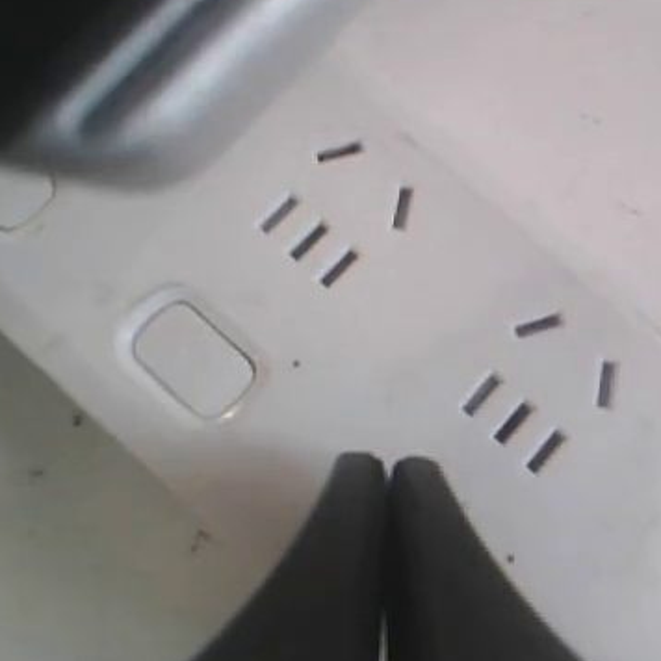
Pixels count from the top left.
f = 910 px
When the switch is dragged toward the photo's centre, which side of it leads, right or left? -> Right.
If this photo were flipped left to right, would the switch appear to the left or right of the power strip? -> Right.
